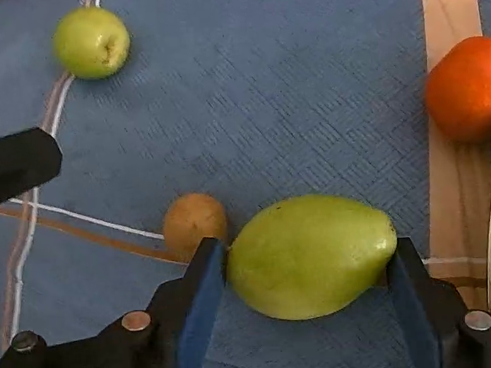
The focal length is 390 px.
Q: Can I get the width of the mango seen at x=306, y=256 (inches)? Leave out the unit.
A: 1.9
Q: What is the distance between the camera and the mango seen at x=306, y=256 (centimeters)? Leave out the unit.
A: 10.1
